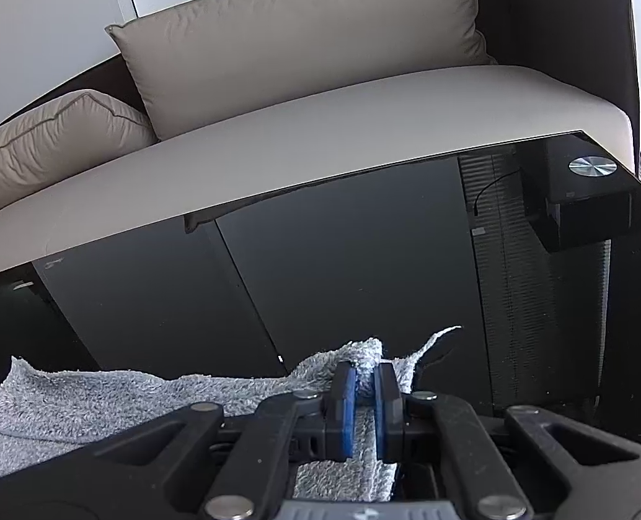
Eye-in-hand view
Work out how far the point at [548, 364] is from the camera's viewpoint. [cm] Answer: 17.1
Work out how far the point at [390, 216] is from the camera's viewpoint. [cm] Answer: 32.1
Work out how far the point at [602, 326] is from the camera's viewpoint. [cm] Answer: 17.7
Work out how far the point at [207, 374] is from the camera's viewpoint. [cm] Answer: 23.7
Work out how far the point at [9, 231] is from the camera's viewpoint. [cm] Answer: 93.9
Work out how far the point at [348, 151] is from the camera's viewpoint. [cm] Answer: 61.9
